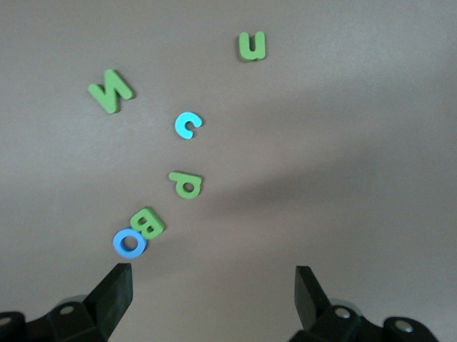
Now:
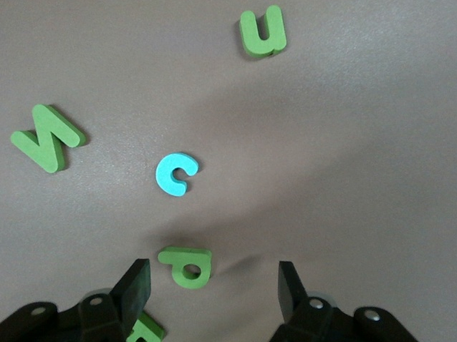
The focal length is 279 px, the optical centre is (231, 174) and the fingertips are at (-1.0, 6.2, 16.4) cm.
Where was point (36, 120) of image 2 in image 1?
[105, 79]
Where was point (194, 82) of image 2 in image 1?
[206, 70]
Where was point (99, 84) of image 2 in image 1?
[147, 62]
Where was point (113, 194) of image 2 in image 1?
[145, 133]
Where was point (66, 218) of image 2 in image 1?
[113, 144]
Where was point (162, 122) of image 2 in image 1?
[183, 92]
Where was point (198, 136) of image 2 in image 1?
[204, 104]
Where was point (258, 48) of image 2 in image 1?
[248, 55]
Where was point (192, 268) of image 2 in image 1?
[189, 186]
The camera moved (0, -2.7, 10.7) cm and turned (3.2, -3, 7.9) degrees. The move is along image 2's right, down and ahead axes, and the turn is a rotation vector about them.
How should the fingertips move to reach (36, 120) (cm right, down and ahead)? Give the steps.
In image 1: (105, 79)
Lens distortion: small
Without the rotation = (105, 79) rotated by (-3.2, 3, -7.9) degrees = (114, 114)
Shift in x = 114 - 36 = 78 px
Pixels from centre = 114 - 231 = -117 px
Depth = (focal length * move right - pixels from centre * move ahead) / shift = (279 * 0 - (-117) * 10.7) / 78 = (0 - (-1251.9)) / 78 = 1251.9 / 78 = 16.1 cm
Right of the camera ~ -11.5 cm
Down from the camera ~ -3.1 cm
From the fingertips = (right, down, depth) - fingertips = (-11.5, -3.1, 16.1) - (-1.0, 6.2, 16.4) = (-10.5, -9.3, -0.3) cm
Between the fingers? no
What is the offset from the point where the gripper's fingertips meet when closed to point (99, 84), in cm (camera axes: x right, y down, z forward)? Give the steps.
In image 1: (147, 62)
Lens distortion: small
Without the rotation = (147, 62) rotated by (-3.2, 3, -7.9) degrees = (151, 92)
Shift in x = 151 - 99 = 52 px
Pixels from centre = 151 - 231 = -80 px
Depth = (focal length * move right - pixels from centre * move ahead) / shift = (279 * 0 - (-80) * 10.7) / 52 = (0 - (-856)) / 52 = 856 / 52 = 16.5 cm
Right of the camera = (x - centre x) * depth / focal length = (99 - 231) * 16.5 / 279 = -7.8 cm
Down from the camera = (y - centre y) * depth / focal length = (84 - 174) * 16.5 / 279 = -5.3 cm
From the fingertips = (right, down, depth) - fingertips = (-7.8, -5.3, 16.5) - (-1.0, 6.2, 16.4) = (-6.8, -11.5, 0.1) cm
Between the fingers? no
